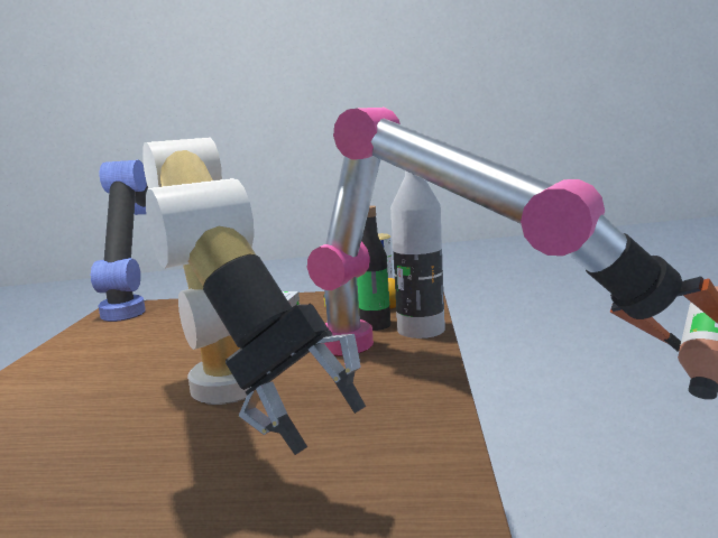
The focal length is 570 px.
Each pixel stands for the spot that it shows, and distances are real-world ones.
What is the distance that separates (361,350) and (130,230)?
64.5cm

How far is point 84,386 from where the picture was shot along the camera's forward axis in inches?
36.59

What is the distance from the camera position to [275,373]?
596 millimetres

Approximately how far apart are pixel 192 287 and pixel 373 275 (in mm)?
348

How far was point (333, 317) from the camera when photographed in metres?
0.979

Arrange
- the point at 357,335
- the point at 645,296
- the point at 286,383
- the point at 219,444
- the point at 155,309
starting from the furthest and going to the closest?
the point at 155,309
the point at 357,335
the point at 286,383
the point at 219,444
the point at 645,296

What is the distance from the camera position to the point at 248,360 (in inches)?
23.35

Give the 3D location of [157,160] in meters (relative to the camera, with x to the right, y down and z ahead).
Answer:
(-0.287, -0.154, 0.816)

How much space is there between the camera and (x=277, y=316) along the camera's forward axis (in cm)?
58.3

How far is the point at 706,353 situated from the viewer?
682 millimetres

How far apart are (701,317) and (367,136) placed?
50.4cm

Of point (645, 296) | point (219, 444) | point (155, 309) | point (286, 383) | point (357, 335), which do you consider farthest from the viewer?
point (155, 309)

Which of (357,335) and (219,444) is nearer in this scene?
(219,444)

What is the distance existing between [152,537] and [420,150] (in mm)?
556

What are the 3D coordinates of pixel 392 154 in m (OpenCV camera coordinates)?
(0.047, -0.164, 0.815)

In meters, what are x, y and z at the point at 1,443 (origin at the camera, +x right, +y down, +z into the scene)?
(-0.480, 0.234, 0.769)

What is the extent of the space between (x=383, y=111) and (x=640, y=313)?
1.519 feet

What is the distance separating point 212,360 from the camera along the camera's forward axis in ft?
2.753

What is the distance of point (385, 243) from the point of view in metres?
1.263

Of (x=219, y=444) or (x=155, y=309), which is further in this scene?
(x=155, y=309)

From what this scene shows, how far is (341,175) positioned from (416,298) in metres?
0.260

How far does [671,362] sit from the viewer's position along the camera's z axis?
2.298 meters
